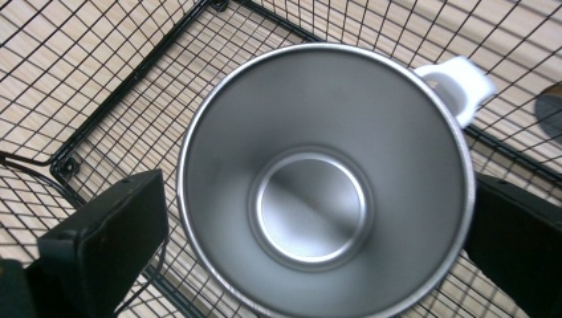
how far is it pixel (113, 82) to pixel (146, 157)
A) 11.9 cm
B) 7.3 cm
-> B
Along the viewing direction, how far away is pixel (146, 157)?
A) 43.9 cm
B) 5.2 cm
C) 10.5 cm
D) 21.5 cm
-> D
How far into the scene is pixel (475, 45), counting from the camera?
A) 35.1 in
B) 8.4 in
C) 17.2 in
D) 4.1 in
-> B
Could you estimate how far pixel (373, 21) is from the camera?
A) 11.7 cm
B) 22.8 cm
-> B
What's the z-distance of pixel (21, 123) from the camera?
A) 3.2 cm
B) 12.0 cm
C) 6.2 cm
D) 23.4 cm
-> D
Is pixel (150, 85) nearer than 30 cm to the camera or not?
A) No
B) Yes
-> B
